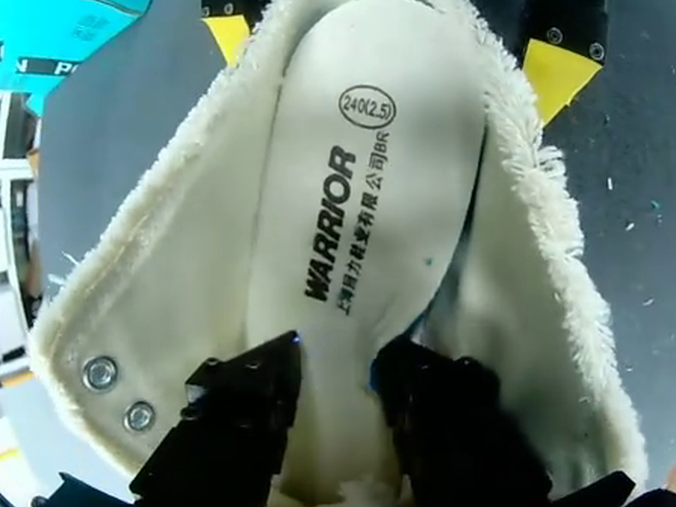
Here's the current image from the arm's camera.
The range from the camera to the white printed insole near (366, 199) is 85 mm.
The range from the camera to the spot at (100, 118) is 190 mm.
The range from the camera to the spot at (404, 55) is 72 mm.
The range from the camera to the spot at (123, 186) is 184 mm.
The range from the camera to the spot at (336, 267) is 93 mm.
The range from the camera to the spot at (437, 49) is 70 mm.
